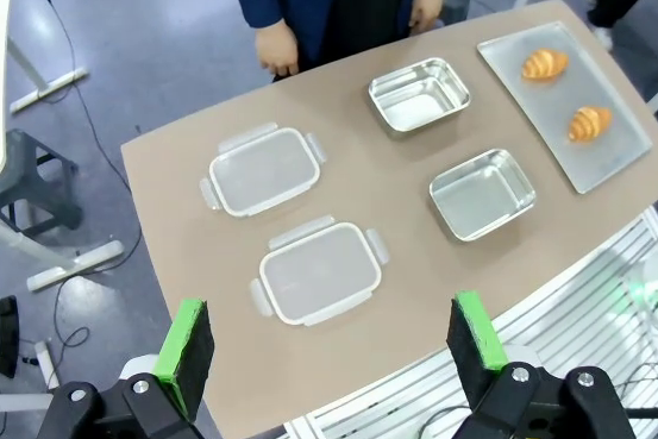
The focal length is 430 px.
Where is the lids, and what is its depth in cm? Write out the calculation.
Location: (262, 169)
Edge pixels: (213, 190), (312, 147)
Span in the image = √((312 - 213)² + (190 - 147)²) = 108 px
True span ≈ 19.9 cm
Distance = focal length · true span / span in the image = 430 · 19.9 / 108 = 79.2 cm
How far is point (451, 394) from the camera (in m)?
0.760
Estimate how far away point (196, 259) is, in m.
0.718
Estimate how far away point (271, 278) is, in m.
0.711
